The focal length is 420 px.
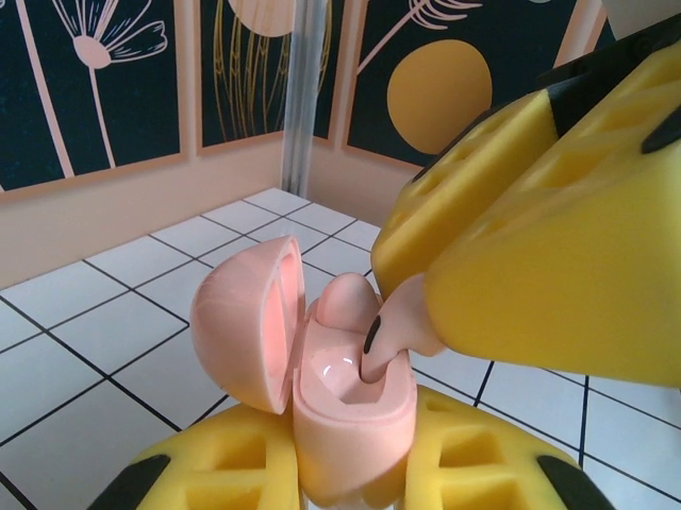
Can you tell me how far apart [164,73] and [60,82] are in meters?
0.14

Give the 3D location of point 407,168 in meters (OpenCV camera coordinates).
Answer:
(0.124, -0.161, 0.760)

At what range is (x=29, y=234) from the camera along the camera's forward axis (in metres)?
0.47

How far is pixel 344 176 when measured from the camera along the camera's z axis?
0.83m

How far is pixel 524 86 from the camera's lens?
62.5cm

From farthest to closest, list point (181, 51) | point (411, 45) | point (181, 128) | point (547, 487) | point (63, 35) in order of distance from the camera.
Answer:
point (411, 45) > point (181, 128) > point (181, 51) > point (63, 35) > point (547, 487)

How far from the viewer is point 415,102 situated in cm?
71.2

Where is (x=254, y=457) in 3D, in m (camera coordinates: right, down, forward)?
(-0.014, 0.033, 0.070)

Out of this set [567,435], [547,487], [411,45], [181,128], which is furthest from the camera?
[411,45]

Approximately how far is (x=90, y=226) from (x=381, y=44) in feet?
1.75

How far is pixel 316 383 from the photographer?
68 millimetres

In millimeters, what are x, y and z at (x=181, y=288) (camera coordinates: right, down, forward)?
(-194, 39, 520)

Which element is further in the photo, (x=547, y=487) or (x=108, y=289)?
(x=108, y=289)

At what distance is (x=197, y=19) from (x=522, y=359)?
640 mm

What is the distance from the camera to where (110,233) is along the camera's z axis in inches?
22.25

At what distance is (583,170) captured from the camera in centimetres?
6.5

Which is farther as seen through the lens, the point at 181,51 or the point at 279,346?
the point at 181,51

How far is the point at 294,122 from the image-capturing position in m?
0.81

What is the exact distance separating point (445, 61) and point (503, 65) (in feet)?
0.30

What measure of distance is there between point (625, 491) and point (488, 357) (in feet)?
1.35

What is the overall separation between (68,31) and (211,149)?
25.5 cm

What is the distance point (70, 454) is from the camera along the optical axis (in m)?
0.32

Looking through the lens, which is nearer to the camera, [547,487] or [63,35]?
[547,487]
